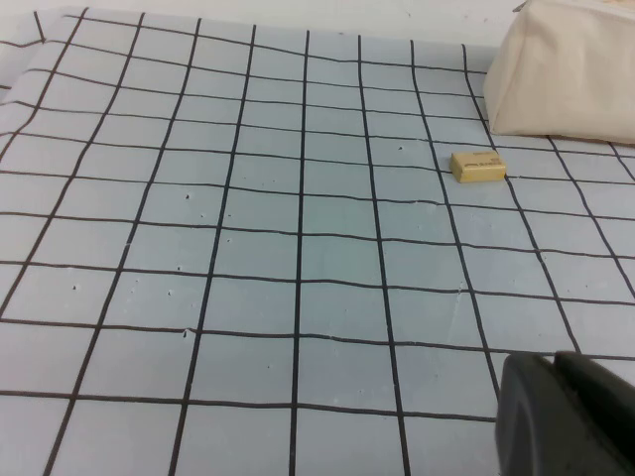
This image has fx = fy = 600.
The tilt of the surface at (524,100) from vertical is 4°.
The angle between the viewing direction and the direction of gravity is 48°.
